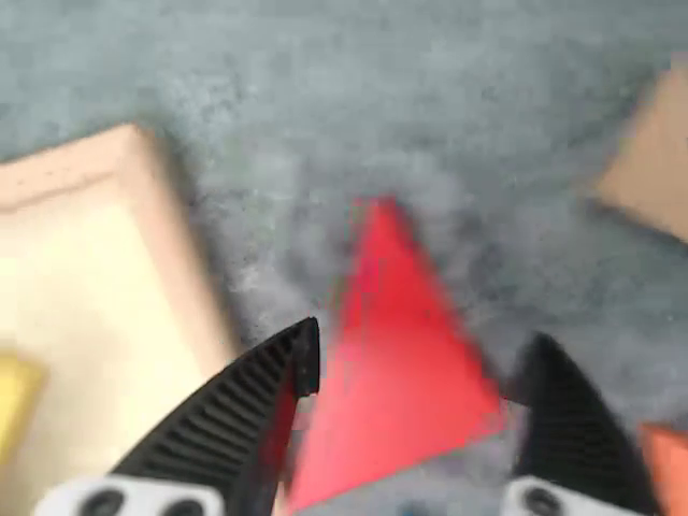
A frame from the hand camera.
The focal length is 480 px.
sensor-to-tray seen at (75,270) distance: 144 millimeters
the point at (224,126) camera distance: 128 millimeters
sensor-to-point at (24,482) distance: 164 millimeters
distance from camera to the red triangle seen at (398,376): 128 millimeters
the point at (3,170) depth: 128 millimeters
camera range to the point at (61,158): 124 millimeters
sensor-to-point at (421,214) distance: 126 millimeters
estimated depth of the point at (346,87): 122 millimeters
